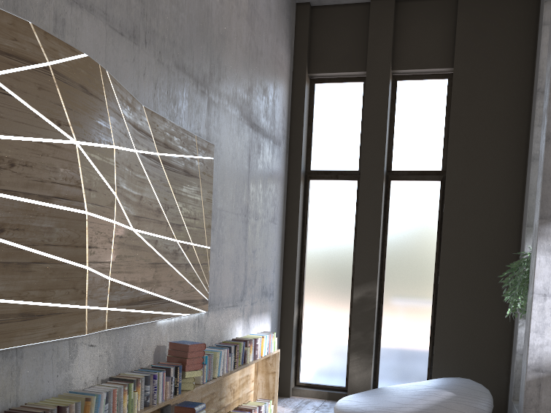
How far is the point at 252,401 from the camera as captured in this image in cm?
723

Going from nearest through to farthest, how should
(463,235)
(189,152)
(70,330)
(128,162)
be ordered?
(70,330) < (128,162) < (189,152) < (463,235)

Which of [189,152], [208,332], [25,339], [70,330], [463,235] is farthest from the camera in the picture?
[463,235]

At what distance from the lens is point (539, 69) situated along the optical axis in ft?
24.3

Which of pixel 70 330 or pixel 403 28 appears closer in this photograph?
pixel 70 330

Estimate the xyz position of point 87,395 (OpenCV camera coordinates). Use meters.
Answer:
(-1.04, 1.04, 3.40)

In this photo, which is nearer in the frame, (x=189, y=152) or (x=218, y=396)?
(x=189, y=152)

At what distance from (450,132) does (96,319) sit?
5578mm

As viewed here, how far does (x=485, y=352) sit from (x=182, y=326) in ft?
13.8

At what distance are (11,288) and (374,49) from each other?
21.1 ft

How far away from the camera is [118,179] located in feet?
12.6

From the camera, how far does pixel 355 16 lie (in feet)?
28.5

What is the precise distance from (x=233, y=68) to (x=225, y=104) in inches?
16.5

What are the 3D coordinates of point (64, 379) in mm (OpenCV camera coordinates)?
(-1252, 1016, 3652)

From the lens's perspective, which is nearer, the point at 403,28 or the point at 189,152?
the point at 189,152

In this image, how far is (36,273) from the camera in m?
3.13

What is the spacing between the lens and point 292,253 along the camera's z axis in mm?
8474

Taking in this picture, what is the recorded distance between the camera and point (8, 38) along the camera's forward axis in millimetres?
2896

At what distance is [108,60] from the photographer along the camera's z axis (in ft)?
13.8

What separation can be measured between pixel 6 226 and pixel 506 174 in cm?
640

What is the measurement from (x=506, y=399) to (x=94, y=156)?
6.19 metres

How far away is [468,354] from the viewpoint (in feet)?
25.5

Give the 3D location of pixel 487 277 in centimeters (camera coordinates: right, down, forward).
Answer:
(257, 87, 782)
